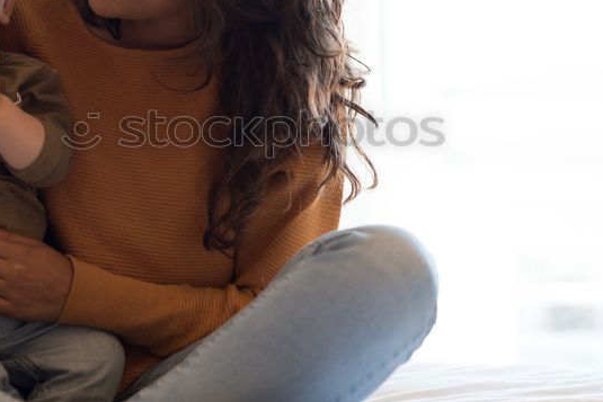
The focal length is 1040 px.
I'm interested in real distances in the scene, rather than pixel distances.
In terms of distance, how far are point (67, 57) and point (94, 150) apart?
14cm

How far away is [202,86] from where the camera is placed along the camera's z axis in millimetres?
1496

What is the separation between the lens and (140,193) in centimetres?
143

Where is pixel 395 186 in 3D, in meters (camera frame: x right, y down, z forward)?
(0.29, -0.05, 3.26)

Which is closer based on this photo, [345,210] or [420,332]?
[420,332]

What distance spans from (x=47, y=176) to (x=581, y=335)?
240 centimetres

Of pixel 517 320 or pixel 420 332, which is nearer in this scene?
pixel 420 332

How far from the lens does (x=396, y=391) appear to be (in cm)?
149

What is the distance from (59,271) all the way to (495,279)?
6.92ft

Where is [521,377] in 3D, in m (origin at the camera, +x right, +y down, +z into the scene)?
(0.32, 0.25, 1.54)

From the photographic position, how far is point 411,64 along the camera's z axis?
10.7 feet

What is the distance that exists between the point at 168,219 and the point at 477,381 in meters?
0.50

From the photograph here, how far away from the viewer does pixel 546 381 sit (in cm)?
150

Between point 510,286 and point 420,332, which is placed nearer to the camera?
point 420,332

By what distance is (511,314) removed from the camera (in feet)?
10.5

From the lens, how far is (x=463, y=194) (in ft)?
10.6

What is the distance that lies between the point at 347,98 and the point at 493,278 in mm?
1661

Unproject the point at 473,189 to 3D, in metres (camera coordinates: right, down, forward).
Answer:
(0.53, -0.04, 3.22)

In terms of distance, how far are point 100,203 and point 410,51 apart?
1999mm

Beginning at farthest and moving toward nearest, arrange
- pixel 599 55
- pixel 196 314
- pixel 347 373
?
1. pixel 599 55
2. pixel 196 314
3. pixel 347 373

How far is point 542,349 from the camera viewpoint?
3.28 m

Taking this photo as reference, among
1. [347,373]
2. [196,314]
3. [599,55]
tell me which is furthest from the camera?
[599,55]

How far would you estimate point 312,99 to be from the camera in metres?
1.50
